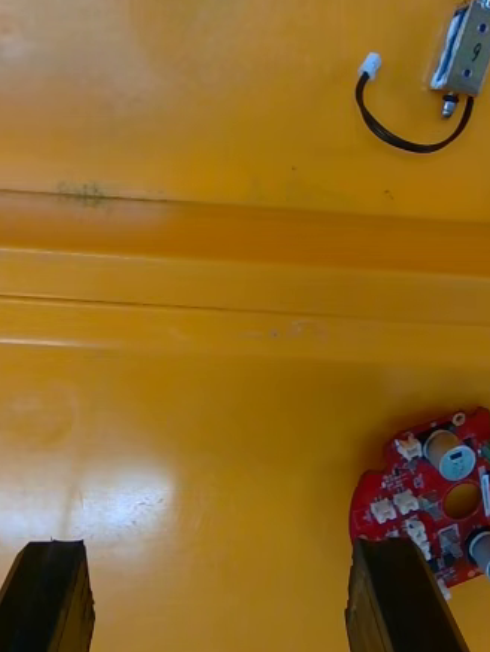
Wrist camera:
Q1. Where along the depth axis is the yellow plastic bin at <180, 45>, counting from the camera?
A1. 0.204m

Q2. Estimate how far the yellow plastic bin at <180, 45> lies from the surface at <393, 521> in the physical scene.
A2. 0.217m

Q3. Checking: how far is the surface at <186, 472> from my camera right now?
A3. 0.270m

